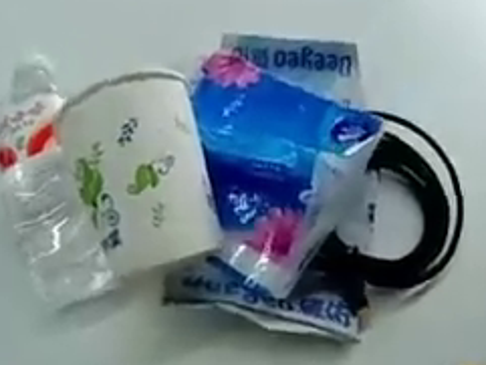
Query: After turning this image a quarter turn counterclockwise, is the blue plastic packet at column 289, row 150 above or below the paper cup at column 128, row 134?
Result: Above.
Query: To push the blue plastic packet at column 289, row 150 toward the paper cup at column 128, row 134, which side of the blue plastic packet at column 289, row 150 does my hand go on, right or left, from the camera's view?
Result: Right.
